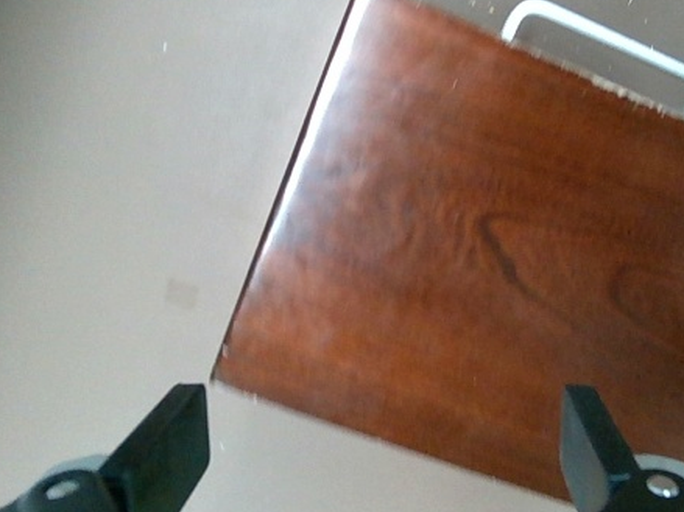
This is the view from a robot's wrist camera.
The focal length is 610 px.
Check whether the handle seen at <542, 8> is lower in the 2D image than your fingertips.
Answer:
no
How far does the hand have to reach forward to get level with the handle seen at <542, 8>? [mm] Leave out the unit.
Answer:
387
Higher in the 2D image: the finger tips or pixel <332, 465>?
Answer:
the finger tips
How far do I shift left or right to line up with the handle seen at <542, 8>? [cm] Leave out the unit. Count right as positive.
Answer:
+12
